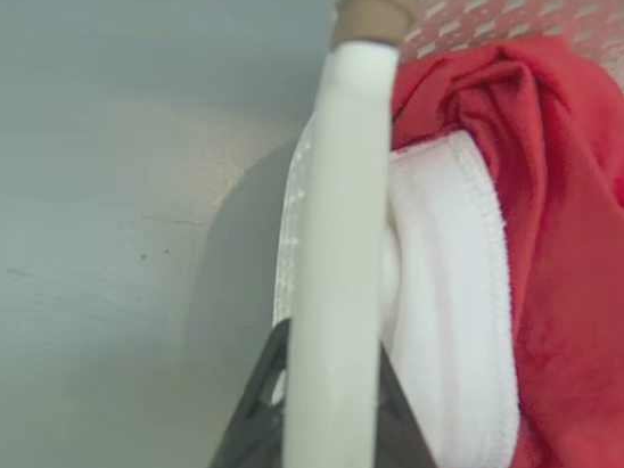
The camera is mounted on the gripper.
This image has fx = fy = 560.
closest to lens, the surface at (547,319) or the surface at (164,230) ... the surface at (547,319)
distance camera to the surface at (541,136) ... 0.119 meters
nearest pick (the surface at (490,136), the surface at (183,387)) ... the surface at (490,136)
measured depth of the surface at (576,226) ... 0.116 meters
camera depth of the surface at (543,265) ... 0.116 meters
